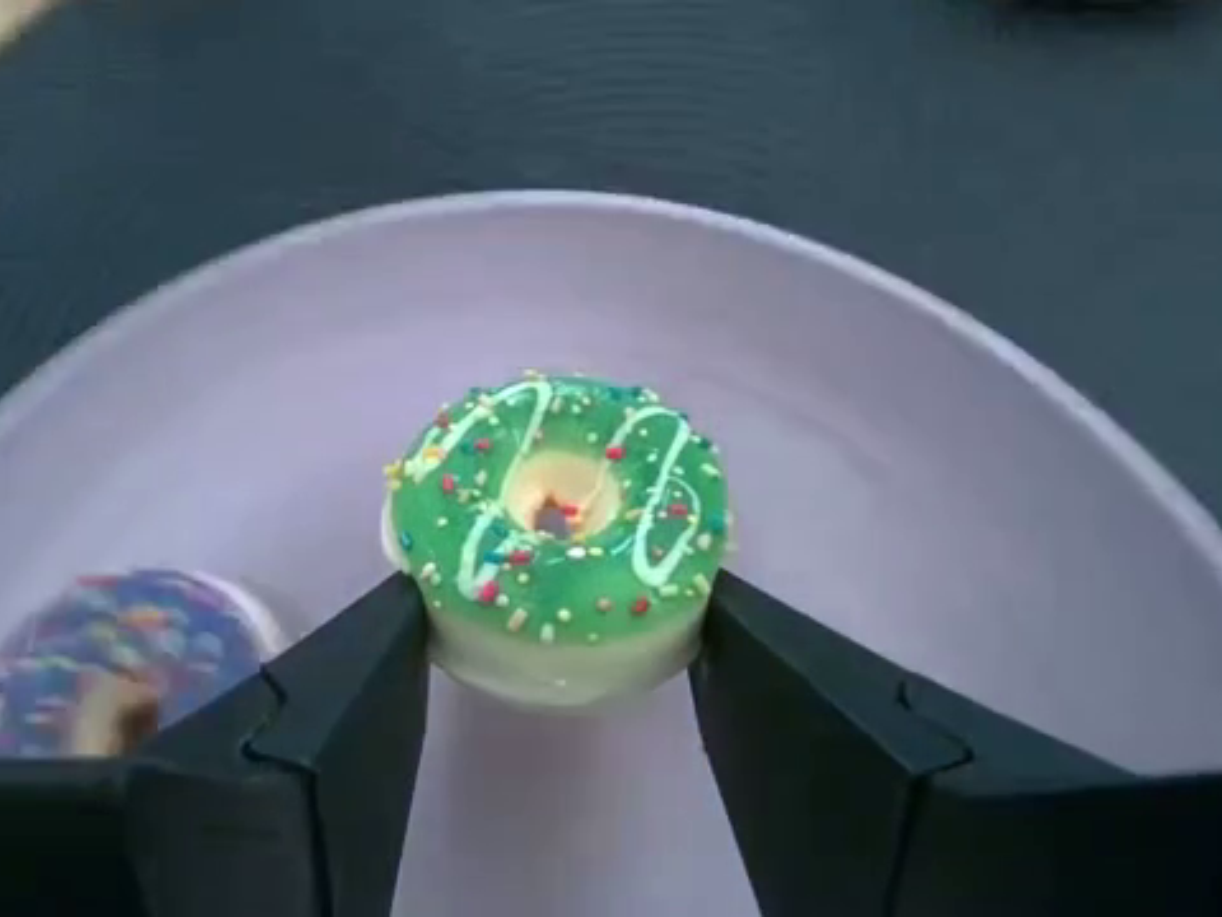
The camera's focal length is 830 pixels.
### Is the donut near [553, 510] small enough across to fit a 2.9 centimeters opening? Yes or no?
no

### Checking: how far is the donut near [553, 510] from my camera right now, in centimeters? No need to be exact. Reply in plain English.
The distance from the camera to the donut near [553, 510] is 10 centimeters.

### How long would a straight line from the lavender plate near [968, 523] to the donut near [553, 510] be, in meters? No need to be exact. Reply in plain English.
The distance from the lavender plate near [968, 523] to the donut near [553, 510] is 0.06 meters.

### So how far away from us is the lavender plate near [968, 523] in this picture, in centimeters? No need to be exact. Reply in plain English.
Measured from the camera, the lavender plate near [968, 523] is 11 centimeters away.

